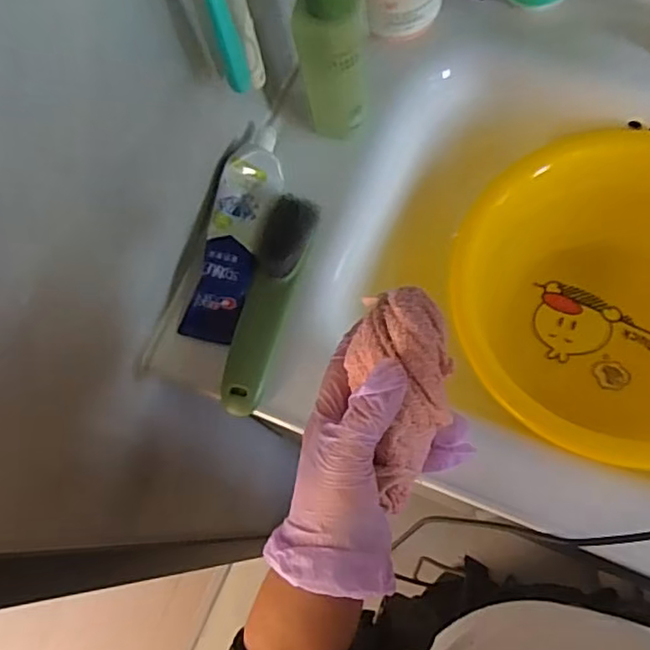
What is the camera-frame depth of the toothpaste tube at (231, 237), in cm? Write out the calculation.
Opposite edges: (270, 126), (199, 340)
True size parallel to the image plane ≈ 17.4 cm
Apparent size = sqrt((270 - 199)^2 + (340 - 126)^2) = 225 px
Focal length ≈ 620 px
Distance from the camera = focal length * true size / apparent size = 620 * 17.4 / 225 = 47.9 cm
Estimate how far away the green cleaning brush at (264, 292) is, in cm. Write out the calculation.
Opposite edges: (299, 197), (228, 411)
True size parallel to the image plane ≈ 16.6 cm
Apparent size = sqrt((299 - 228)^2 + (411 - 197)^2) = 225 px
Distance from the camera = focal length * true size / apparent size = 620 * 16.6 / 225 = 45.7 cm
